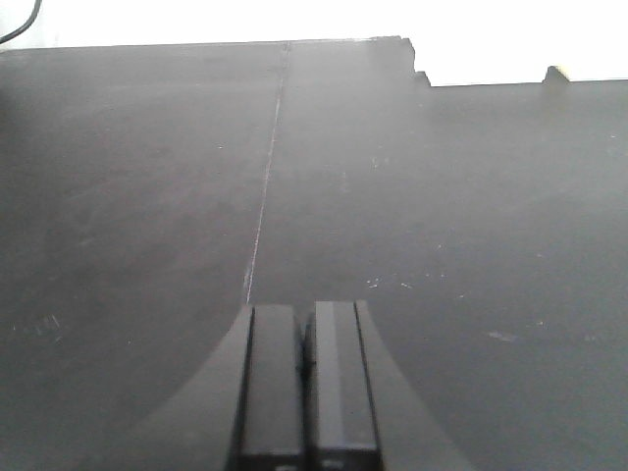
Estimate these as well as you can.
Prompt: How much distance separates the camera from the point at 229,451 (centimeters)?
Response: 6.7 cm

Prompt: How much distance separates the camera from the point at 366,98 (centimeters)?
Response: 55.5 cm

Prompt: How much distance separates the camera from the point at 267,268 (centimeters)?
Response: 33.3 cm

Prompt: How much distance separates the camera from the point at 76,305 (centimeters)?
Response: 31.3 cm

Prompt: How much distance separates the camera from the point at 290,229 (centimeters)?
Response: 36.8 cm

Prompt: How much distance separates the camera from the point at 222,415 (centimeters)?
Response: 7.4 cm

